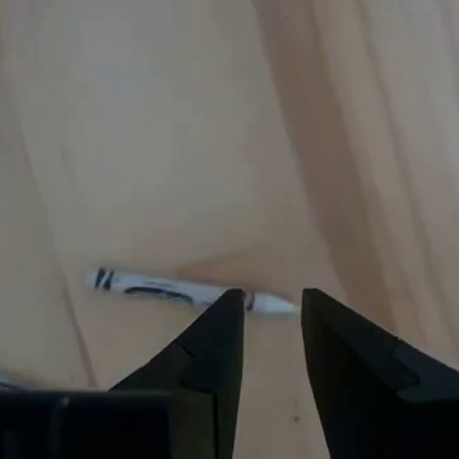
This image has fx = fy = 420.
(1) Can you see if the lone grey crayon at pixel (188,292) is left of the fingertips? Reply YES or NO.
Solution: YES
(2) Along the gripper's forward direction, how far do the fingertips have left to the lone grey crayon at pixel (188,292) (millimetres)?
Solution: It's 66 millimetres.
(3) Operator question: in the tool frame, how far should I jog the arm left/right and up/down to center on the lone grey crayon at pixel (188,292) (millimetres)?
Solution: You'd move 32 millimetres left and 34 millimetres down.
